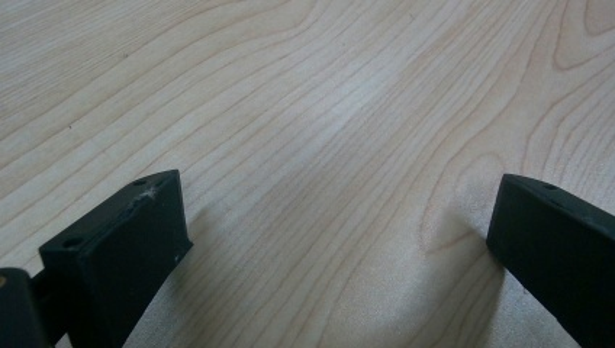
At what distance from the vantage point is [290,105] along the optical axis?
117mm

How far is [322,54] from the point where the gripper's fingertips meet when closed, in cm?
5.8

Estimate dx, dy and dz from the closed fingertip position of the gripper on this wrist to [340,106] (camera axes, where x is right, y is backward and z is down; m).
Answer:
(0.002, -0.003, -0.033)

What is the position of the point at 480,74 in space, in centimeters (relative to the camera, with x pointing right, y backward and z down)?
(6.8, -12.3, -3.9)

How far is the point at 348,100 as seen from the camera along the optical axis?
0.118 m

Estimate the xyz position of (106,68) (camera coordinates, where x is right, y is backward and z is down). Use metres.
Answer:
(-0.080, -0.124, -0.042)

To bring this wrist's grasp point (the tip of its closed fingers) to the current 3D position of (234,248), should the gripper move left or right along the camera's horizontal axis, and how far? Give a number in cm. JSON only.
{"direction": "left", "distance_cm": 3.2}

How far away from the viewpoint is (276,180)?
10.5cm

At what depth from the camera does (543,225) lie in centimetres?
6.9

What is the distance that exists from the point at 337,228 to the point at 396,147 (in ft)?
0.119

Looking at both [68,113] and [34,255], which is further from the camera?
[68,113]

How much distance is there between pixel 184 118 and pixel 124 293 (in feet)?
0.227

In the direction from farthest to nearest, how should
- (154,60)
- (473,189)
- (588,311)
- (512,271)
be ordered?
(154,60) → (473,189) → (512,271) → (588,311)

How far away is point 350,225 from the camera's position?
9.8 centimetres

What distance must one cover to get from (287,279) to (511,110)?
101 millimetres

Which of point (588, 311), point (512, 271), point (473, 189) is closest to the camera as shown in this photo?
point (588, 311)

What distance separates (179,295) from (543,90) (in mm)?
147

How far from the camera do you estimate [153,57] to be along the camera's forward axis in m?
0.126

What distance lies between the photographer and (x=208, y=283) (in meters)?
0.091

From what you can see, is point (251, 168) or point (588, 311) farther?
point (251, 168)

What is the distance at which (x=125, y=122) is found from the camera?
0.114 meters

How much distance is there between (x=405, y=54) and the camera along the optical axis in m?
0.128

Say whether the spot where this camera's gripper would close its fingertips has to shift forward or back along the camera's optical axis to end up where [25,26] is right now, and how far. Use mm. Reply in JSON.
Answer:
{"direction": "forward", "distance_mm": 20}

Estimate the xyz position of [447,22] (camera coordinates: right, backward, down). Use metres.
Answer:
(0.060, -0.135, -0.066)

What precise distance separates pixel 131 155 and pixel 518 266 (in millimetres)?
120

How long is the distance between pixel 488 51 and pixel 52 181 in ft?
0.556
